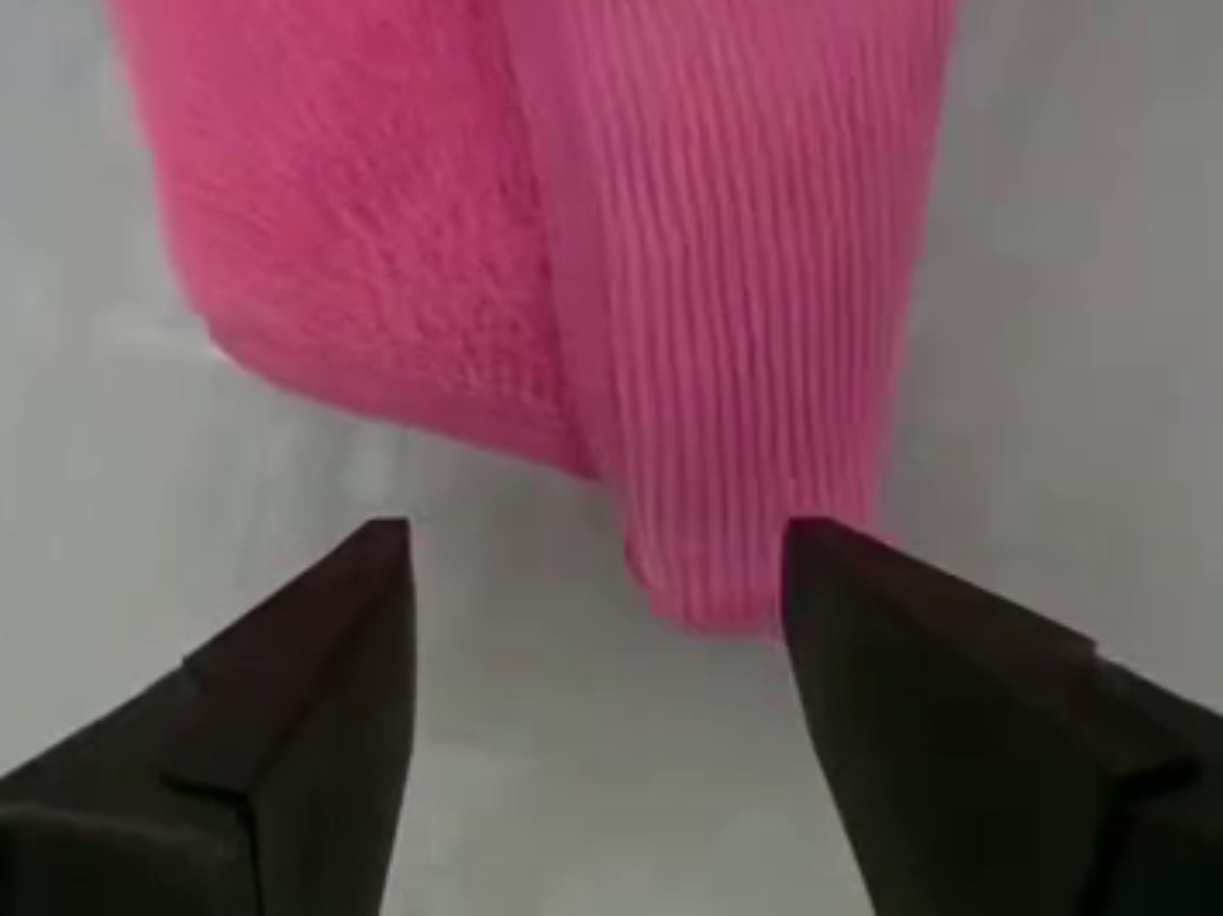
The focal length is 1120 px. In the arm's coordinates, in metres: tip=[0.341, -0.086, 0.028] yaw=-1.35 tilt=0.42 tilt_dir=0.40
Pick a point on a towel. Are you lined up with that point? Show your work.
Towel: pixel (556, 108)
Spot straight below the gripper: (596, 550)
Error right in the picture ≈ -0.004 m
Error up in the picture ≈ 0.053 m
Picture right, in the arm's axes = (cos(yaw), sin(yaw)) = (cos(-1.35), sin(-1.35)) = (0.219, -0.976)
Picture up, in the arm's axes = (-sin(yaw), cos(yaw)) = (0.976, 0.219)
Move = error right × picture right + error up × picture up = -0.004 × (0.219, -0.976) + 0.053 × (0.976, 0.219) = (0.051, 0.016) m
Goal = tip + move = (0.341, -0.086) + (0.051, 0.016) = (0.392, -0.070) m
Distance to move = √(0.051² + 0.016²) = 0.053 m
Lined up (within 0.02 m)? 0.053 ≥ 0.02, so no
